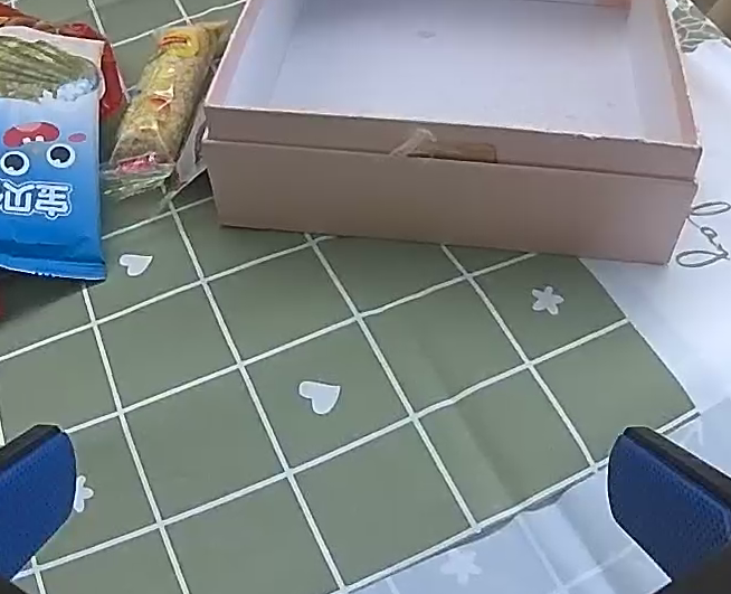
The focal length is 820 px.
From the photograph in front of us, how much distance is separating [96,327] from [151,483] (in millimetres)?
79

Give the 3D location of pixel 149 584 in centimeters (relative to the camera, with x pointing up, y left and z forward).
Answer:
(-10.3, 7.5, 27.8)

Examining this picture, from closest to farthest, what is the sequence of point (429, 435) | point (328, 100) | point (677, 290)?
point (429, 435) < point (677, 290) < point (328, 100)

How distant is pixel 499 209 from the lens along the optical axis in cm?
33.9

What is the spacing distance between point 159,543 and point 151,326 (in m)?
0.095

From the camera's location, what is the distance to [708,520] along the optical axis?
0.104 meters

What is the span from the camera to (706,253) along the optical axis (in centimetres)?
35.4

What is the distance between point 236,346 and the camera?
0.333 metres

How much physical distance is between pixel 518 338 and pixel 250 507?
123mm

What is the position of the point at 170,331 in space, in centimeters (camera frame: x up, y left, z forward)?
(-1.5, 8.0, 33.9)

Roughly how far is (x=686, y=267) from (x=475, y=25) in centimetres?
19.4

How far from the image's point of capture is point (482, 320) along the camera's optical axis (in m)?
0.336

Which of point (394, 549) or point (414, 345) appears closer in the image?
point (394, 549)

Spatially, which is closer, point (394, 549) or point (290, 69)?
point (394, 549)

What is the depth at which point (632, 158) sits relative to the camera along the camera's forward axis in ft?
1.016

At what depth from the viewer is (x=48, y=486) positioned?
0.392 ft

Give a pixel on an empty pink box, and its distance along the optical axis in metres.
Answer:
(445, 196), 0.339 metres

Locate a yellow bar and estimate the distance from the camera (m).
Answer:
[161,102], 0.395 m

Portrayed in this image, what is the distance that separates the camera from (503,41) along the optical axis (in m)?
0.447

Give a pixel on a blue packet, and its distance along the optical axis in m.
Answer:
(9,157), 0.359 m
